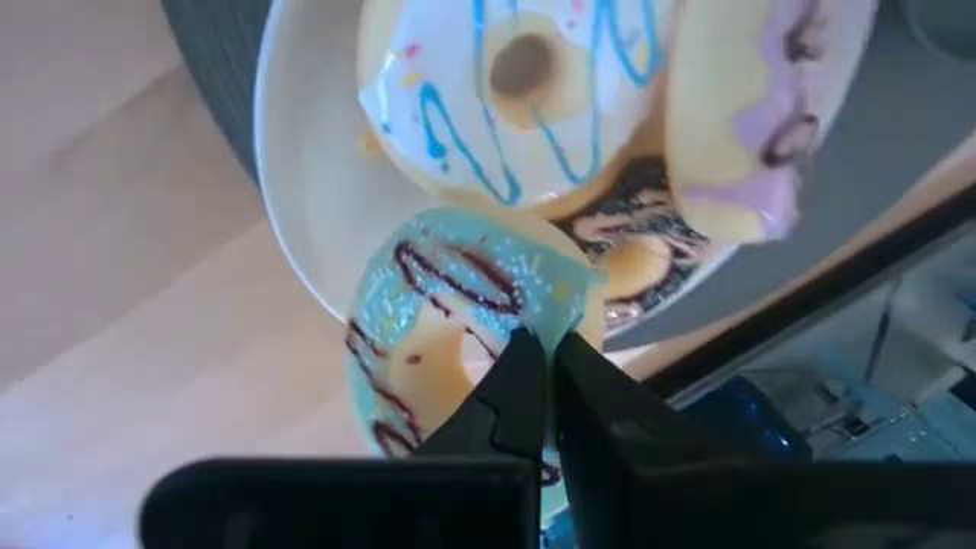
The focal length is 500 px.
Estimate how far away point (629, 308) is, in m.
0.20
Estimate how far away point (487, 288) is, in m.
0.11
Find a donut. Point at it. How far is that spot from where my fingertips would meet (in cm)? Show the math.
Where the fingertips would meet: pixel (535, 361), depth ≈ 10.9 cm
Donut: pixel (740, 122), depth ≈ 11.3 cm
Forward = object depth - fingertip depth = 11.3 - 10.9 = 0.4 cm
Right of the fingertips ≈ 4.7 cm
Down from the fingertips ≈ -5.4 cm
Distance = sqrt(forward^2 + right^2 + down^2) = sqrt(0.4^2 + 4.7^2 + (-5.4)^2) = 7.2 cm
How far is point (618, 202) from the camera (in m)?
0.17
